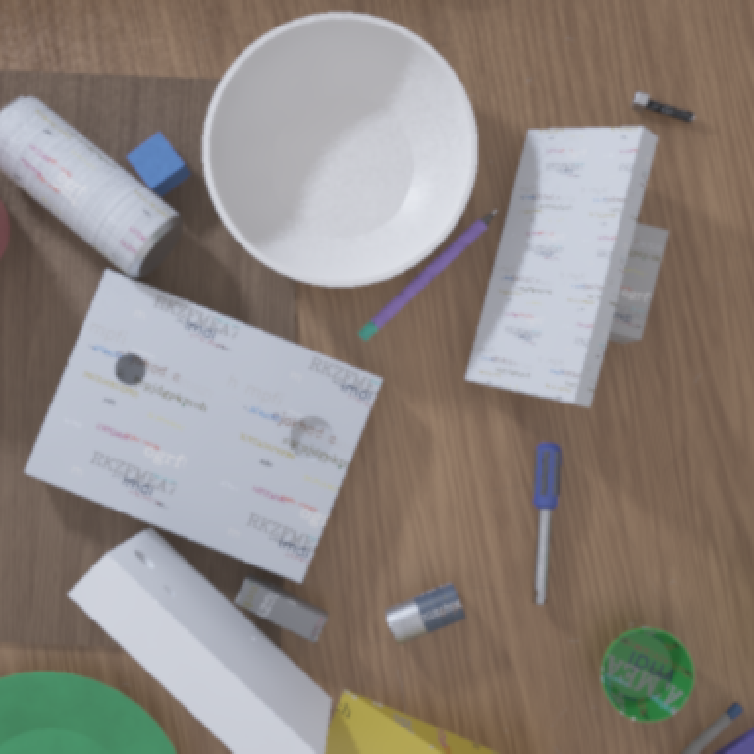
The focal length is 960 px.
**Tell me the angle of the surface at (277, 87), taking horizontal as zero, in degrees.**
40

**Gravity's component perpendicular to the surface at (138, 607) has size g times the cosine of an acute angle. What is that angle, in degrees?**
0

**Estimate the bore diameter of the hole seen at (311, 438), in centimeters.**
3.0

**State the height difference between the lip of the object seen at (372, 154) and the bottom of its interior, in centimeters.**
4.7

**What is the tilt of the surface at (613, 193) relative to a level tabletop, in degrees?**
45

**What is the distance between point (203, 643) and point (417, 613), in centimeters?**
15.4

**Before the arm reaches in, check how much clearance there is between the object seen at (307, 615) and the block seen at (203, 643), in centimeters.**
0.7

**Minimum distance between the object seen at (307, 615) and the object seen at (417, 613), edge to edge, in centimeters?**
3.9

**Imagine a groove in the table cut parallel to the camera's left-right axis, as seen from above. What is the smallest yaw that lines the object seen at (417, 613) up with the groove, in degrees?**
22

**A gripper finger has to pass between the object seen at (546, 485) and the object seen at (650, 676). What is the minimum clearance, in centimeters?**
5.0

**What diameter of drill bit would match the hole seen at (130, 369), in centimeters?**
2.2

